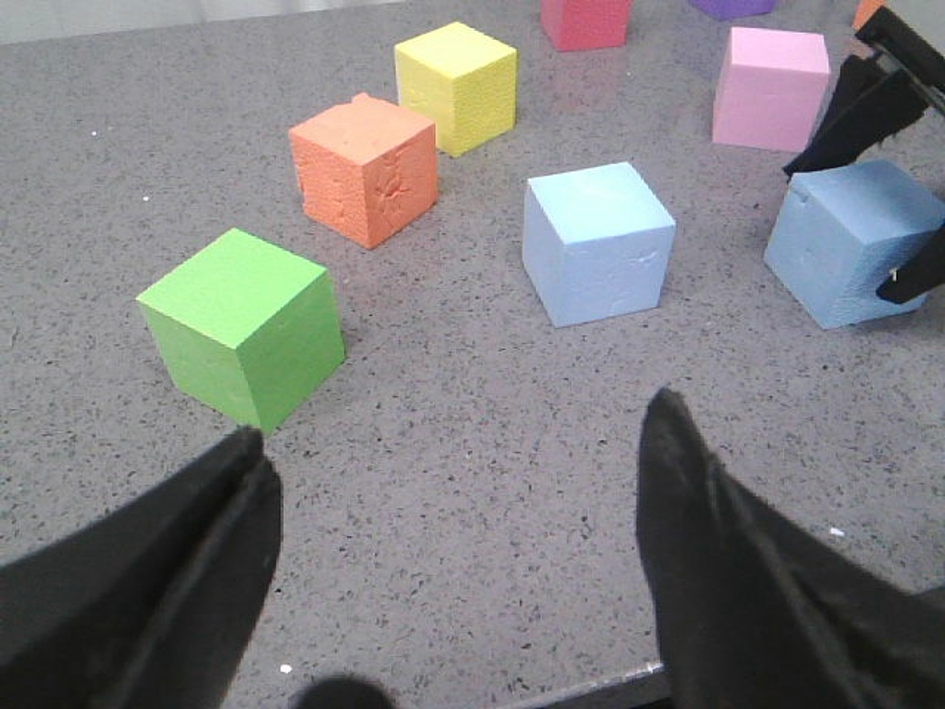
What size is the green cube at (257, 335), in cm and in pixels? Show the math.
Physical span ≈ 8.5 cm
Endpoints: (196, 254), (305, 399)
Apparent span = √((305 - 196)² + (399 - 254)²) = 181 px
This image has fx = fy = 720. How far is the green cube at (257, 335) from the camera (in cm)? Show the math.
Depth = focal length · physical span / apparent span = 720 · 8.5 / 181 = 33.8 cm
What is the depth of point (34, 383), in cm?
36.5
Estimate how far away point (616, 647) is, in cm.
27.2
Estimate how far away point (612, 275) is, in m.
0.37
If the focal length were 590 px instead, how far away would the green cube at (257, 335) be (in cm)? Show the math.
Depth = focal length · physical span / apparent span = 590 · 8.5 / 181 = 27.7 cm
